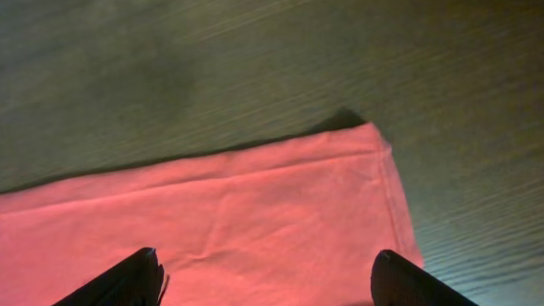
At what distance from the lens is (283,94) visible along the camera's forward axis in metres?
0.260

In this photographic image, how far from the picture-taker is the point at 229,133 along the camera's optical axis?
25.7 centimetres

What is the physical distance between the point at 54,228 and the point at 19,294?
0.059m

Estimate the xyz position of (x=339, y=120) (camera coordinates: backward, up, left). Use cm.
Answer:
(-25.8, 2.7, -5.6)

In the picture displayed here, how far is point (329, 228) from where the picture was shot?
0.822ft

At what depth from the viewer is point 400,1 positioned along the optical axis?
265 millimetres

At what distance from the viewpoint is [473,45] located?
0.262m

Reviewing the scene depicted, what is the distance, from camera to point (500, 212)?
0.826 feet

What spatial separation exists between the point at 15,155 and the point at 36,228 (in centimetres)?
6.4

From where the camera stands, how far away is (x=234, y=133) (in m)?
0.257

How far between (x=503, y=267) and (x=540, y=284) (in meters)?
0.030

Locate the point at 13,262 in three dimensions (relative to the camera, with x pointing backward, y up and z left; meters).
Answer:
(-0.249, -0.090, 0.212)

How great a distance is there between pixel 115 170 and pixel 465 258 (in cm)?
29.3

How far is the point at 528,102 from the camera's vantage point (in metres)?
0.259

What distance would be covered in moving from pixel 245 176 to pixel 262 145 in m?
0.029

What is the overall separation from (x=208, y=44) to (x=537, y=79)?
0.909 ft

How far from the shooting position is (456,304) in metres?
0.062

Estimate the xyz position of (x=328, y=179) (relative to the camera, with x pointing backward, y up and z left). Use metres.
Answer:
(-0.253, -0.021, -0.045)
